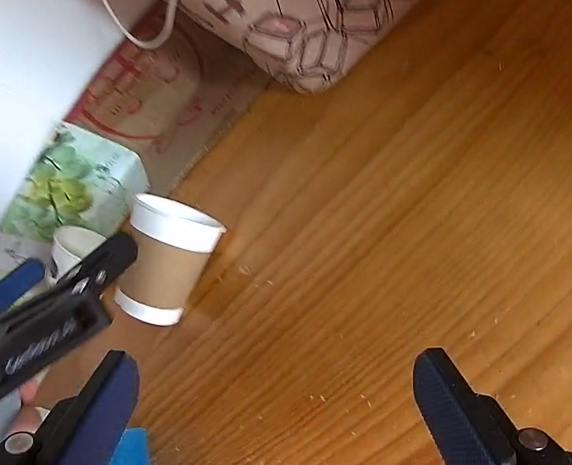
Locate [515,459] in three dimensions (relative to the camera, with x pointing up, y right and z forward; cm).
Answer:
(-4.5, 4.6, 6.5)

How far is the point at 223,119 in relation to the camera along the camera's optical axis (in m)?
0.362

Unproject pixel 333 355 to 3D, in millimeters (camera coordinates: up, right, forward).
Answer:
(-74, 29, 242)

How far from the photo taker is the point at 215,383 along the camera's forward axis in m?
0.287

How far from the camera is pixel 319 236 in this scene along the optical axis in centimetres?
27.3

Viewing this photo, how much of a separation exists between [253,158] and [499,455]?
0.955 ft

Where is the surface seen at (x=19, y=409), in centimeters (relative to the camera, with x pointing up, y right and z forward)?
(-8.9, -13.4, 16.6)

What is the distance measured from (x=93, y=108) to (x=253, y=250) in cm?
22.2

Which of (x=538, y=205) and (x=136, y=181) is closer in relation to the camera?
(x=538, y=205)

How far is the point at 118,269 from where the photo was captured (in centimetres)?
19.3

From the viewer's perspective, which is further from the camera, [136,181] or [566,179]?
[136,181]

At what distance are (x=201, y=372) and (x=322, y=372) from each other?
104 millimetres

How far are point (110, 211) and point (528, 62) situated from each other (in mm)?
418

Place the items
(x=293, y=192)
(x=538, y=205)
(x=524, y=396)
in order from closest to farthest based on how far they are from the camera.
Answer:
(x=524, y=396)
(x=538, y=205)
(x=293, y=192)

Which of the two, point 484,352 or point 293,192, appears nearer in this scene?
point 484,352

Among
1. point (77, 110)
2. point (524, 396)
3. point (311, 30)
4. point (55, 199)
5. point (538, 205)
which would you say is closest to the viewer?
point (524, 396)

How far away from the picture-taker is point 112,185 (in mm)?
436

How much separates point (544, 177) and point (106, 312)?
8.90 inches

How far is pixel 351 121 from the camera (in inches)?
11.20

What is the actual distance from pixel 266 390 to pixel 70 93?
1.033ft

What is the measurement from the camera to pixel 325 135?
0.966 ft

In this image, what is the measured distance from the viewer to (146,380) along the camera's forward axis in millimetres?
332

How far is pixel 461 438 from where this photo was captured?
79 millimetres
